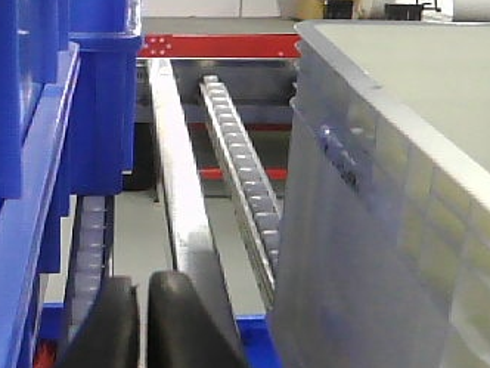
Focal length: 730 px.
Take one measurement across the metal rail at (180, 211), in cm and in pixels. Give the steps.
True size ≈ 3.9 cm
Endpoints: (165, 215), (204, 206)
Apparent size = √((204 - 165)² + (215 - 206)²) = 40 px
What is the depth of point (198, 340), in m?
0.095
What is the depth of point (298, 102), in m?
0.449
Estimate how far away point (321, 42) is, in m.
0.415
